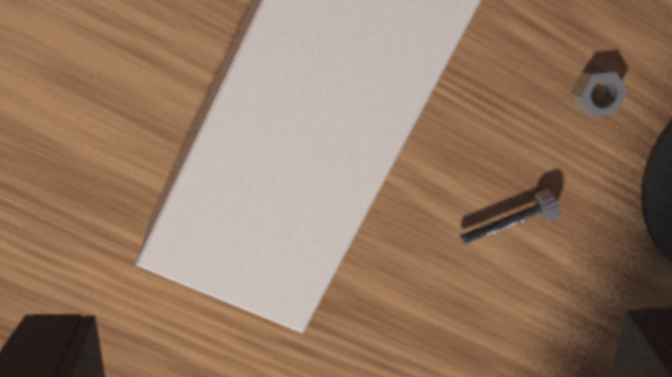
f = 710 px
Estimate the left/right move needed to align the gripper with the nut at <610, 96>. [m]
right 0.112 m
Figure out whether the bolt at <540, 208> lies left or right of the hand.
right
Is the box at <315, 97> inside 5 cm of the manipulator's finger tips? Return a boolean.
false
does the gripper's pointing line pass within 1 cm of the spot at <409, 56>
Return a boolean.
false
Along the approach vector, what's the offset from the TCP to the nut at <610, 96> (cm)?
16.6 cm
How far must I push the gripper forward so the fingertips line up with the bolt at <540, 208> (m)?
0.151 m
